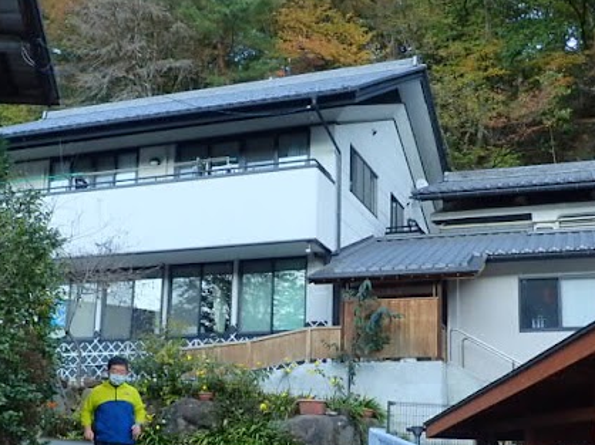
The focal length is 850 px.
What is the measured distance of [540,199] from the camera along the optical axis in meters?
24.4

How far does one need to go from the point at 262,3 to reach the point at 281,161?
48.7ft

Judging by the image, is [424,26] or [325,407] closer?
[325,407]

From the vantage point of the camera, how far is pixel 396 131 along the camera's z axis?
25162mm

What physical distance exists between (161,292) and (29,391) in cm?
1503

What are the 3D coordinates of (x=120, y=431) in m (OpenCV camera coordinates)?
(-1.75, 2.06, 8.25)

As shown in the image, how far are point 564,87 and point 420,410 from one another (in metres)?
17.6

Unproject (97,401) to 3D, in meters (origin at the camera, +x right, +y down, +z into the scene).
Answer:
(-2.00, 1.79, 8.38)

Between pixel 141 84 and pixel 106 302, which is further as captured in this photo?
pixel 141 84

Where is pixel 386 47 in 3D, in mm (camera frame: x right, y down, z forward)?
(3560, -6935, 34545)

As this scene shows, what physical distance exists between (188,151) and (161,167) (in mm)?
898

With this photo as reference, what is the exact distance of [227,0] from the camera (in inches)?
1336

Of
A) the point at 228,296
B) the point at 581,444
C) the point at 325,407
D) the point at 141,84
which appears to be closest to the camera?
the point at 581,444

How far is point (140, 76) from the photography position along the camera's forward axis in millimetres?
33585

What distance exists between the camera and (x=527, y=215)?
24472mm

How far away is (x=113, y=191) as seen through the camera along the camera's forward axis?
71.2 ft

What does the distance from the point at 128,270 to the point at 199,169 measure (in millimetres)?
3159

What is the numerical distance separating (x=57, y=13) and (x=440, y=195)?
1836 cm

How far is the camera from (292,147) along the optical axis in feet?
71.0

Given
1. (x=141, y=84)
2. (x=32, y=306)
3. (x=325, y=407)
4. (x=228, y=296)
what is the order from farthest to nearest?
(x=141, y=84) > (x=228, y=296) > (x=325, y=407) > (x=32, y=306)

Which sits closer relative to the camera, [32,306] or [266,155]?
[32,306]

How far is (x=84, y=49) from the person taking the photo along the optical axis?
111ft

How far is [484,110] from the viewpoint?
103ft
